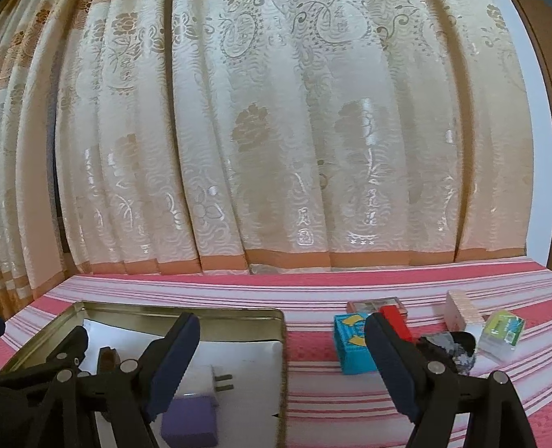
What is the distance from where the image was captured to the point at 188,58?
0.348 m

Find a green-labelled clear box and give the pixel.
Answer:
(501, 333)

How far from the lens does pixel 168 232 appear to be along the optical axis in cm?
44.9

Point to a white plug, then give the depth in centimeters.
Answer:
[207,378], 17.3 centimeters

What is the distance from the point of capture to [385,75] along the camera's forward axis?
1.127ft

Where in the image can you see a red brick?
(396, 321)

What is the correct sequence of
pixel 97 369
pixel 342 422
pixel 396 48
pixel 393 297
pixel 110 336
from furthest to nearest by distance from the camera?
pixel 396 48 → pixel 393 297 → pixel 110 336 → pixel 97 369 → pixel 342 422

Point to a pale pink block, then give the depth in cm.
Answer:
[461, 314], 19.7 cm

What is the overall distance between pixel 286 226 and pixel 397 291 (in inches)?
8.59

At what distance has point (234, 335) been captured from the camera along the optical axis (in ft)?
0.806

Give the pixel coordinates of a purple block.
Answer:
[190,421]

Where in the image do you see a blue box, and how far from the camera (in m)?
(352, 350), 0.197 m

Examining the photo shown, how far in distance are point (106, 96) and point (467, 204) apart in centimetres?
76.4

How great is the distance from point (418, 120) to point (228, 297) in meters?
0.451

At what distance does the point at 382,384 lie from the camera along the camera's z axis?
0.179m

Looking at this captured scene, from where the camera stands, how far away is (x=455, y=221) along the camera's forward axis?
0.400 meters

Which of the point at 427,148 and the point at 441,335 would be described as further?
the point at 427,148

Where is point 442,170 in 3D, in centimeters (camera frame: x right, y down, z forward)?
(30.4, -10.6, 38.1)

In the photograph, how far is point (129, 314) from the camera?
25.6 cm

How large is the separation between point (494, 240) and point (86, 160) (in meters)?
0.920

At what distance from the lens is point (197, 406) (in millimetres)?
142

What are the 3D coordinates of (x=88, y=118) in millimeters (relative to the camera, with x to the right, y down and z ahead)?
(-404, -240, 395)

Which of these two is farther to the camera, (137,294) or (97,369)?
(137,294)
